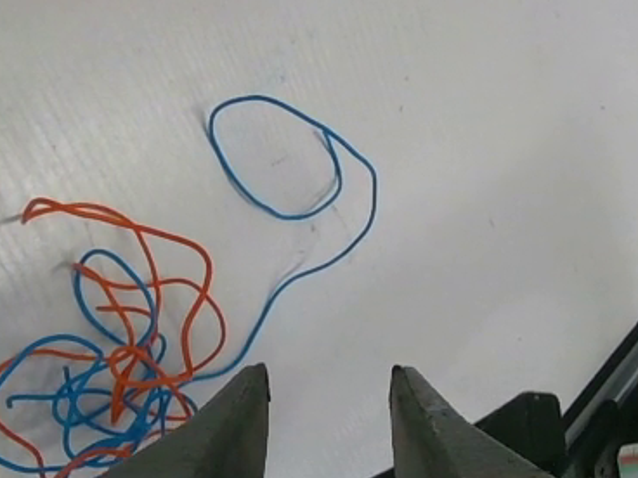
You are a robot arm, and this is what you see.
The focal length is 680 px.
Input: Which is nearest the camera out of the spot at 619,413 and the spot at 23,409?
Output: spot at 23,409
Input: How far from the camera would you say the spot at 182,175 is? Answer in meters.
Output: 0.284
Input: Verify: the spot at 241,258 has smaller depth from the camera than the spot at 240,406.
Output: no
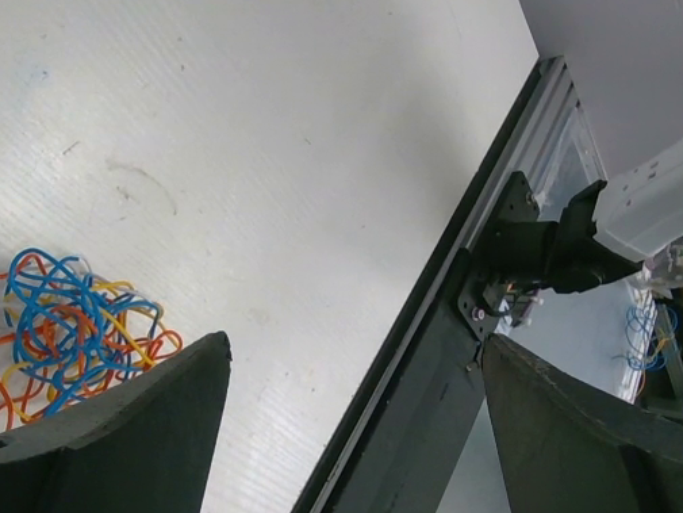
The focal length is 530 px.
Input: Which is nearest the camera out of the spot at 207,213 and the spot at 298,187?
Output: spot at 207,213
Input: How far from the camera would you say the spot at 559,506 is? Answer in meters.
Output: 0.090
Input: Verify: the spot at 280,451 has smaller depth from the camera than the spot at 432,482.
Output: yes
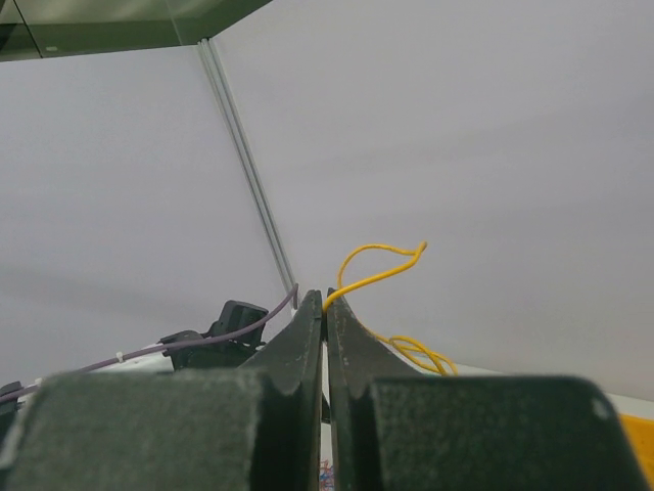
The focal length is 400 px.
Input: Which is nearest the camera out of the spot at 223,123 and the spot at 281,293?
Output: spot at 223,123
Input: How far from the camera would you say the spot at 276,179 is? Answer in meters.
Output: 1.110
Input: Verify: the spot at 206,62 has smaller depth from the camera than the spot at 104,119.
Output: no
